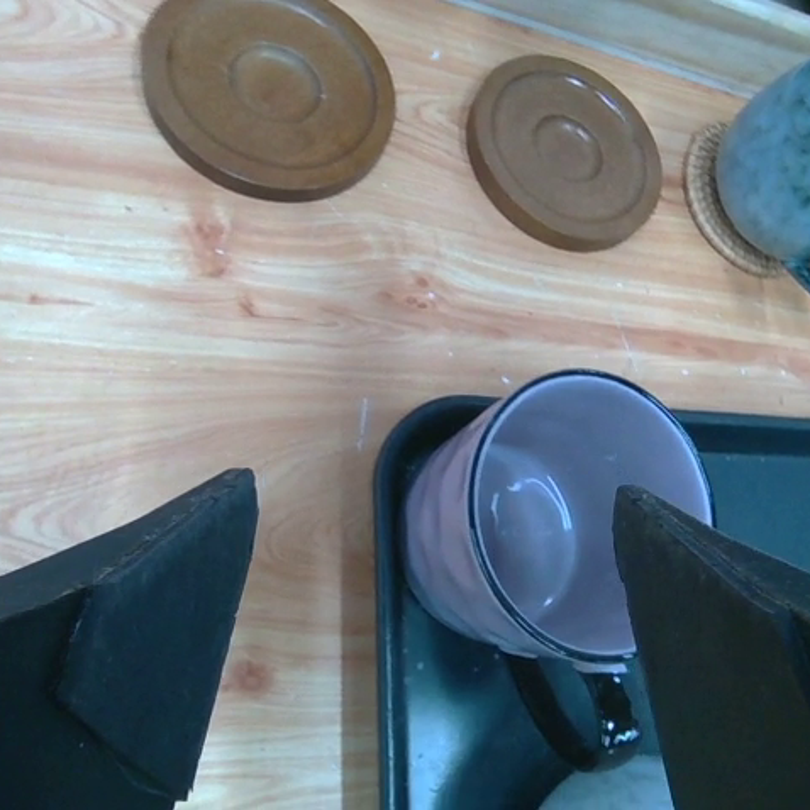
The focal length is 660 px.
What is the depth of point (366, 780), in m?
0.238
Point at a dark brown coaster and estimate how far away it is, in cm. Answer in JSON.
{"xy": [268, 92], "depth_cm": 29.0}
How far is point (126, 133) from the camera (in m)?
0.268
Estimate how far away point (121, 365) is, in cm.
24.5
